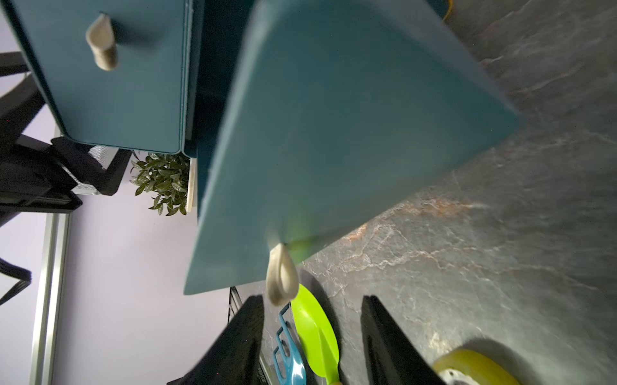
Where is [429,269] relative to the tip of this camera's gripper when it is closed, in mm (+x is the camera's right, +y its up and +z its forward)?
(80, -1, 50)

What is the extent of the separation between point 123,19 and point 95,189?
0.178 m

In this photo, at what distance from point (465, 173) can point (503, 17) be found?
3.24 inches

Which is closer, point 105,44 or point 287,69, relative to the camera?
point 287,69

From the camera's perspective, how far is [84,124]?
6.07 inches

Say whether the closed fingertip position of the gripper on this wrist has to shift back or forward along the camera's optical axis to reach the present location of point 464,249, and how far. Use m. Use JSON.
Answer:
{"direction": "forward", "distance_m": 0.033}

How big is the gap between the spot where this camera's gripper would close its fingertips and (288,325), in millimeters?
251

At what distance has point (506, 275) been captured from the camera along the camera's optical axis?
11.1cm

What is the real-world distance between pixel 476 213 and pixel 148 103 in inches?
8.72

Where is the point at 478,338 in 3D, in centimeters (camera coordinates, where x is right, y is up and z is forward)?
(9.4, -7.8, 11.9)

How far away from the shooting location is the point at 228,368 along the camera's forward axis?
0.197 ft

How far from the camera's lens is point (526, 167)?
108 mm

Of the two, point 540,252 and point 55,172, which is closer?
point 540,252

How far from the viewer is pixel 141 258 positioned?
54.5cm

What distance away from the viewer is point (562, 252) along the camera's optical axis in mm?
96

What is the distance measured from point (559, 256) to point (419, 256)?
6.7 centimetres

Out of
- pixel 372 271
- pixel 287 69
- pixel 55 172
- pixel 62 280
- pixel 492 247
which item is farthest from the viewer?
pixel 62 280

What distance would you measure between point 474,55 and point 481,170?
66 millimetres

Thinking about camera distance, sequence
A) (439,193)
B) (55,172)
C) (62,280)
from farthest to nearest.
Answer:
(62,280), (55,172), (439,193)

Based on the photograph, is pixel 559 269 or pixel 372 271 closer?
pixel 559 269

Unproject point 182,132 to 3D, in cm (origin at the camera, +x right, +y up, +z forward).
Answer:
(-10.3, 4.2, 17.6)

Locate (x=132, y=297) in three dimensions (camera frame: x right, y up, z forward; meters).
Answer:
(-0.446, -0.259, 0.544)

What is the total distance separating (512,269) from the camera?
10.9 centimetres

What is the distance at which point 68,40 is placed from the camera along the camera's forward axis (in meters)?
0.115

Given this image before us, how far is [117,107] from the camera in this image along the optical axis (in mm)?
149

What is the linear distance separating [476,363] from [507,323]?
26mm

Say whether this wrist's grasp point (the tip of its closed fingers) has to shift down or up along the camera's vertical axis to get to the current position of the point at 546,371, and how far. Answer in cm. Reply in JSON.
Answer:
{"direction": "down", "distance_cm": 2.7}
